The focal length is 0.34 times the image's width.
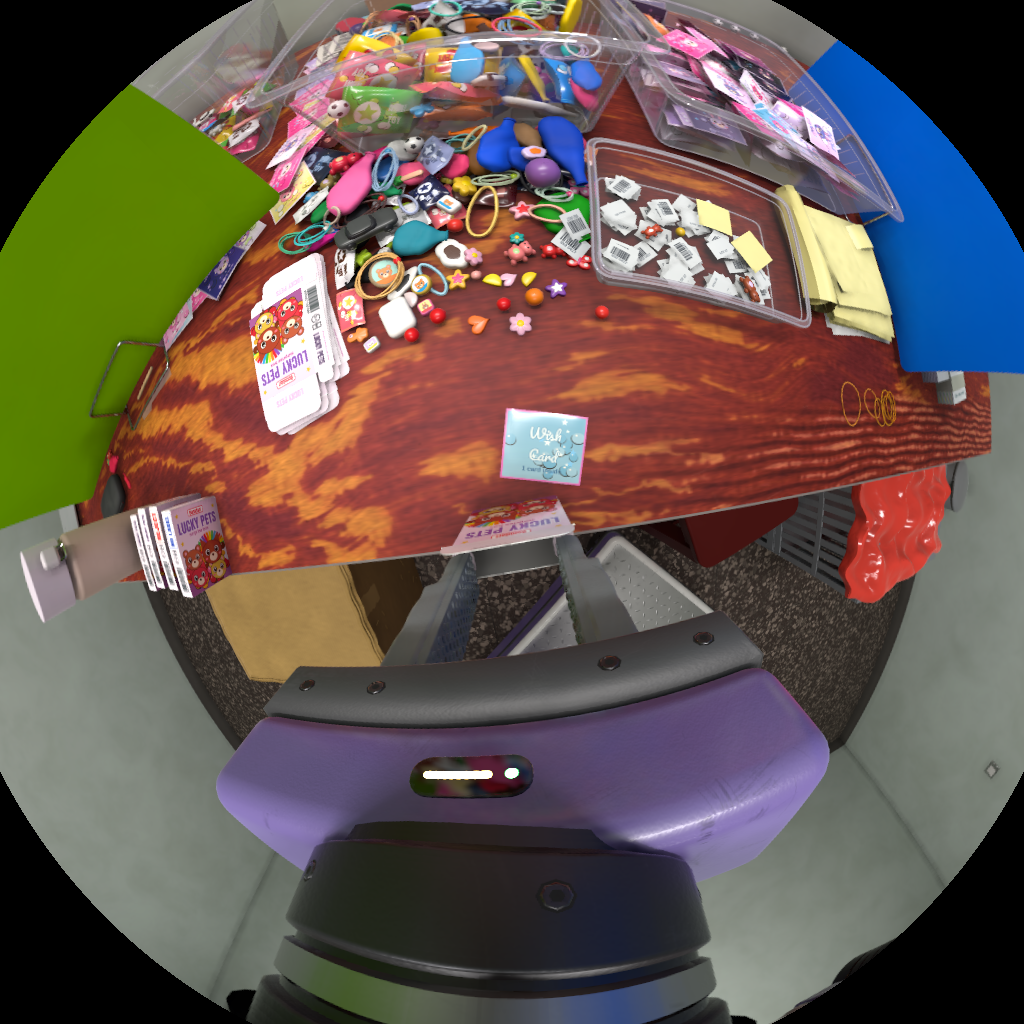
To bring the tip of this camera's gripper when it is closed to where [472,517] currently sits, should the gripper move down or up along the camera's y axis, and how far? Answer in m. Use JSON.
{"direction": "up", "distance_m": 0.025}

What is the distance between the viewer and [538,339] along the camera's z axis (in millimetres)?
235

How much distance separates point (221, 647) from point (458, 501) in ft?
6.194

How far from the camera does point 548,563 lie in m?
0.186

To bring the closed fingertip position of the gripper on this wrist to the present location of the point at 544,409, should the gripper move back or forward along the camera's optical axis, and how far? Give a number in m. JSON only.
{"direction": "forward", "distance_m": 0.064}

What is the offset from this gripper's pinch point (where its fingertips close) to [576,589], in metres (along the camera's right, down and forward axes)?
(0.020, -0.001, -0.065)

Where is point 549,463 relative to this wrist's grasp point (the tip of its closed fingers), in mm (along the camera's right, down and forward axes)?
(25, -65, 72)

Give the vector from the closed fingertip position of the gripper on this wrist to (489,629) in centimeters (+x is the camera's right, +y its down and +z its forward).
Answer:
(-7.9, 37.0, 94.4)

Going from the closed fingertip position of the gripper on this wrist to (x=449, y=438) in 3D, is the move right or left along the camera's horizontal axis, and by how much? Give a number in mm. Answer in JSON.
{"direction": "left", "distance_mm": 50}

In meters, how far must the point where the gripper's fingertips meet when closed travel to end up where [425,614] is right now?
0.073

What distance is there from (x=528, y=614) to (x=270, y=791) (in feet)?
3.406

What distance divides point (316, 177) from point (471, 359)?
0.273 meters

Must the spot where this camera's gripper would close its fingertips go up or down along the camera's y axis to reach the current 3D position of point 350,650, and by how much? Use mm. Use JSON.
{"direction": "down", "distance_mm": 305}

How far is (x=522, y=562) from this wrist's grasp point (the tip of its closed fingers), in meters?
0.012

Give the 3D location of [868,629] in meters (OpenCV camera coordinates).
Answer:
(2.037, 0.672, 1.134)

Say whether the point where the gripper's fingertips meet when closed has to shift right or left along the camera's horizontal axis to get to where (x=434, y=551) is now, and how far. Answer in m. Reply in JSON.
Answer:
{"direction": "left", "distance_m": 0.066}

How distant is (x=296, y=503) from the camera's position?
0.887ft

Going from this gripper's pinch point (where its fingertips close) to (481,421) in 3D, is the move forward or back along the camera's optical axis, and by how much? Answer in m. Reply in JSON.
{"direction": "forward", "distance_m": 0.067}

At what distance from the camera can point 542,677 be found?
6.3 cm

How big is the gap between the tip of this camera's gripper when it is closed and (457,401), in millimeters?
136
